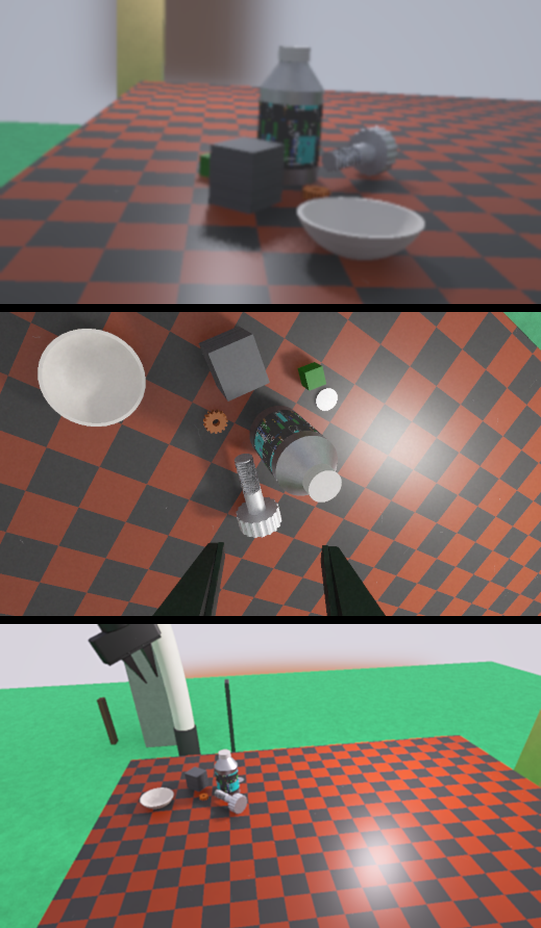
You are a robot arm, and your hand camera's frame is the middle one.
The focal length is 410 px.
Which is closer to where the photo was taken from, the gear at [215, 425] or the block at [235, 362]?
The block is closer to the camera.
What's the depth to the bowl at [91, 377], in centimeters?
It's about 36.2 centimeters away.
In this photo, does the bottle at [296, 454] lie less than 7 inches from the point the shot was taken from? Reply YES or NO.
NO
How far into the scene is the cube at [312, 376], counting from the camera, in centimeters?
Depth: 41.1 centimeters.
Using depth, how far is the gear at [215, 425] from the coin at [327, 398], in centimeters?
About 12.6 centimeters apart.
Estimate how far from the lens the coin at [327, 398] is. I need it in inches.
I'd say 17.7 inches.
